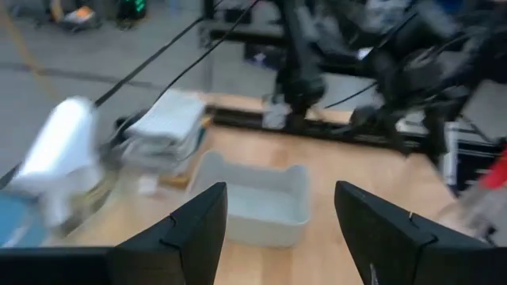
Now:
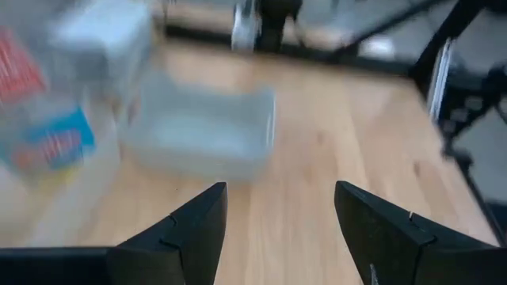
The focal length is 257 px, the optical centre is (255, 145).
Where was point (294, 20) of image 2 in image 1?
[314, 106]
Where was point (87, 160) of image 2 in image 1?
hidden
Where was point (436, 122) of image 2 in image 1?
[452, 190]
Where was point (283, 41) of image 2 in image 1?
[306, 124]
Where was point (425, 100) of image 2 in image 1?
[438, 171]
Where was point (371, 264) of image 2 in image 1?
on the gripper
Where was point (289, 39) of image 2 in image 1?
[312, 121]
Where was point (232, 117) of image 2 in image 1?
[271, 189]
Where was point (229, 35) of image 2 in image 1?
[263, 121]
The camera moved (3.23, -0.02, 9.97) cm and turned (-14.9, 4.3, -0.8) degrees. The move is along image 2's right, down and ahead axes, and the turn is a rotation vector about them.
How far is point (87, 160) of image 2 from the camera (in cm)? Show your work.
Match in image 1: hidden, so can't triangulate
Depth by eye: about 29.1 cm
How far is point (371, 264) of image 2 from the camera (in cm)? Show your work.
Match in image 1: it moves with the camera, so can't triangulate
Depth by eye: about 8.0 cm
